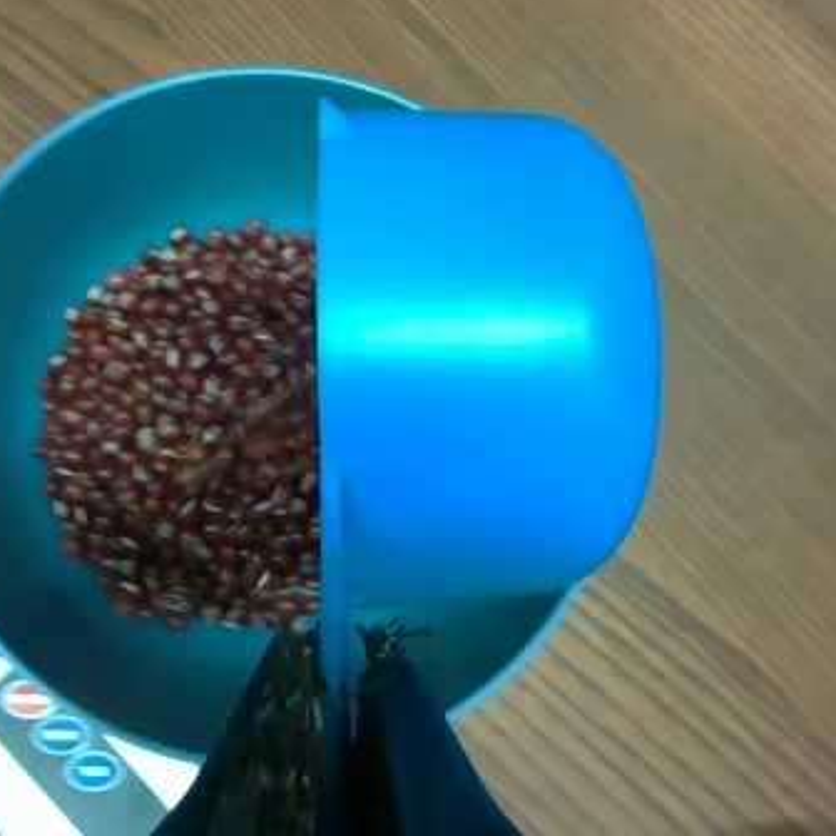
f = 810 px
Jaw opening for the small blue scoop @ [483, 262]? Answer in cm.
About 4.6 centimeters
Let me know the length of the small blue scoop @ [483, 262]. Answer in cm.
About 7.2 centimeters
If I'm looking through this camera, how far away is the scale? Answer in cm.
About 23.7 centimeters
